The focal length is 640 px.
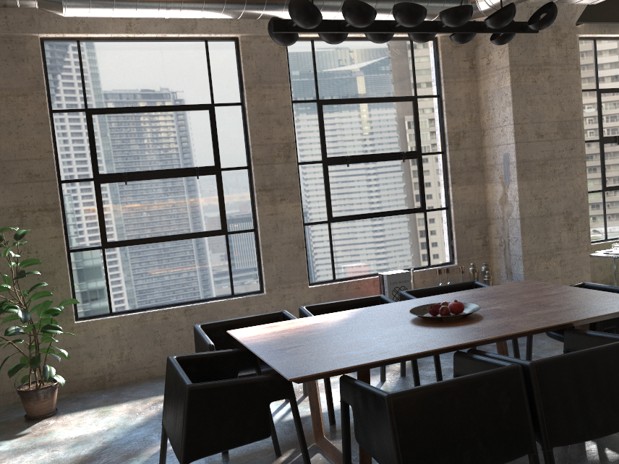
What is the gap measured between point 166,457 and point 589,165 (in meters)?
6.21

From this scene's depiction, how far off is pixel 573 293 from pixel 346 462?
2069mm

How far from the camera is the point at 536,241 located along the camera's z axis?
6.83 meters

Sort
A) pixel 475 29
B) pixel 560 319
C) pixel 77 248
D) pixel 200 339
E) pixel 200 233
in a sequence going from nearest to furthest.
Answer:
pixel 560 319 → pixel 475 29 → pixel 200 339 → pixel 77 248 → pixel 200 233

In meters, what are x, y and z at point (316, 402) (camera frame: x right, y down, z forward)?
(0.04, 1.09, 4.06)

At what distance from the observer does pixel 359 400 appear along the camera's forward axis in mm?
2936

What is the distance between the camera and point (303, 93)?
6.56 metres

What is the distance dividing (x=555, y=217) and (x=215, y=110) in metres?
3.78

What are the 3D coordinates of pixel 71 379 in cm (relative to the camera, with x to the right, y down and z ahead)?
(-213, 132, 581)

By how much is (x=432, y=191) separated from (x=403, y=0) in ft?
6.86

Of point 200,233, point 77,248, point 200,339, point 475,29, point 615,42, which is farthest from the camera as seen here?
point 615,42

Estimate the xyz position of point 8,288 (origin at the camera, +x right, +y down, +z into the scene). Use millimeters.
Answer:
(-2318, 432, 5003)

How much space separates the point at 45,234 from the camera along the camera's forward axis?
5706 millimetres

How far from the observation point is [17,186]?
221 inches

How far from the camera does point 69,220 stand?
19.1 ft

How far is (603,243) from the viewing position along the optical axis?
7885mm

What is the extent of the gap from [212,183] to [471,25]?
10.2ft

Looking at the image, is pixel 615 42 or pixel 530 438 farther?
pixel 615 42

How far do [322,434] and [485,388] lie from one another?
4.99 ft

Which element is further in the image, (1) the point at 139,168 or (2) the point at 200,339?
(1) the point at 139,168

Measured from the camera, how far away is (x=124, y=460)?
4.13 metres

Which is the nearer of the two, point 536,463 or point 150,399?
point 536,463

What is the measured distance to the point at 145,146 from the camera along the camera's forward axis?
6.04 metres
